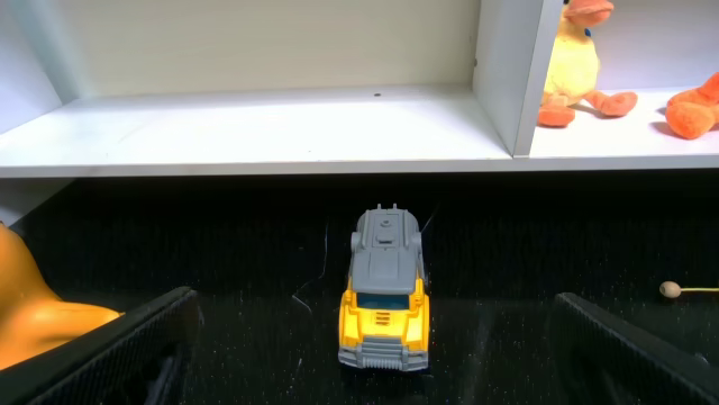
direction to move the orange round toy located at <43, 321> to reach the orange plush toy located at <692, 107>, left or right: right
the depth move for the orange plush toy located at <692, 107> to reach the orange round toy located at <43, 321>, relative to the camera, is closer
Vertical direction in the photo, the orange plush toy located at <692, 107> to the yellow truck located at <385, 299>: down.
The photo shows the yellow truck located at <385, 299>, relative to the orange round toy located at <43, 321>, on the right.
